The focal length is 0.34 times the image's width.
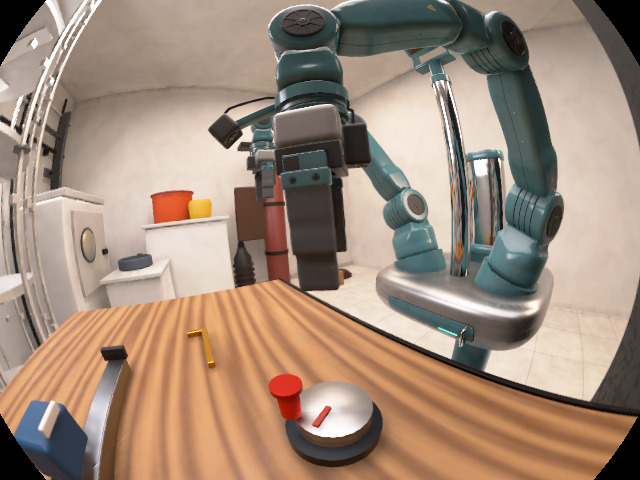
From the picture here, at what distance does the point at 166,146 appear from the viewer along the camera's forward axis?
249.9cm

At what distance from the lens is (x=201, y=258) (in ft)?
7.350

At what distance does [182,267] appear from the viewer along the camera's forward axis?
6.958ft

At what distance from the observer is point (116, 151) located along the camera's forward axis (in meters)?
2.047

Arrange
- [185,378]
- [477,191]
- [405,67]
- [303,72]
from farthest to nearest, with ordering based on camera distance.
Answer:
[405,67], [477,191], [185,378], [303,72]

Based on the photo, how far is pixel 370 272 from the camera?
3.835 meters

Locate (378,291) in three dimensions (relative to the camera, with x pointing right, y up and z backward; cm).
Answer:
(16.4, -14.4, -58.8)

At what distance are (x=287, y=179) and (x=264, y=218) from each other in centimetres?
301.1

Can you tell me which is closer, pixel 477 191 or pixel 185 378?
pixel 185 378

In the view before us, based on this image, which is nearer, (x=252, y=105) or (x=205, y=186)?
(x=205, y=186)

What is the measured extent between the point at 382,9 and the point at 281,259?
3.092 metres

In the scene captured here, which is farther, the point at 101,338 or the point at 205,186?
the point at 205,186

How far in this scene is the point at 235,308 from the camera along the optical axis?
1.688 ft

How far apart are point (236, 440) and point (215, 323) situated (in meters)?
0.315

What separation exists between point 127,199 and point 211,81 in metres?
2.217

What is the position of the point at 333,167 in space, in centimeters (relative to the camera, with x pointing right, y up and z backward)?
(0.9, 4.9, -14.4)

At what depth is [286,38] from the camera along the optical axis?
0.437ft

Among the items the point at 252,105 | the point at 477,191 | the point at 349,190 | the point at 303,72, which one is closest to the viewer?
the point at 303,72

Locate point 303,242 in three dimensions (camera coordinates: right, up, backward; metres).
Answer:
(-0.011, -0.002, -0.143)

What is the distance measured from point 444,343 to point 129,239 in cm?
396.4

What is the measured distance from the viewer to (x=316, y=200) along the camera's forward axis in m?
0.136

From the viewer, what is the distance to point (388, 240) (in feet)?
11.933

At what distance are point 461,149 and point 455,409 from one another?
517 mm
